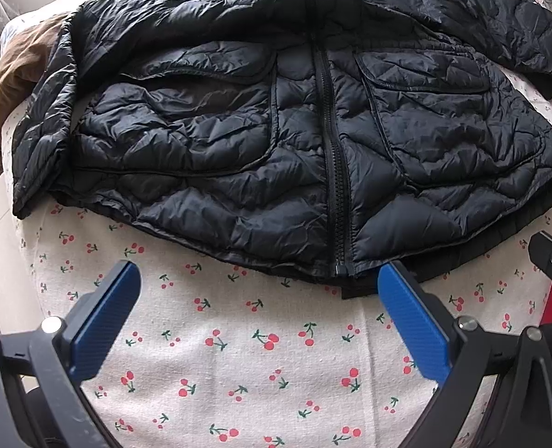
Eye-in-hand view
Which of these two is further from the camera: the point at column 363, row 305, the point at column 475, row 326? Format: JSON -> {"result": "point at column 363, row 305"}
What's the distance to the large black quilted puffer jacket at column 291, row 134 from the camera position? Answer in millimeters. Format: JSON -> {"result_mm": 232}
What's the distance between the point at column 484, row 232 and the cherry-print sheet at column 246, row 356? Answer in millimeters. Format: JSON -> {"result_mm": 217}
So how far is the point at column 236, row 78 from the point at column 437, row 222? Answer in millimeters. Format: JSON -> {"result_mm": 236}
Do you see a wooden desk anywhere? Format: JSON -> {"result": false}
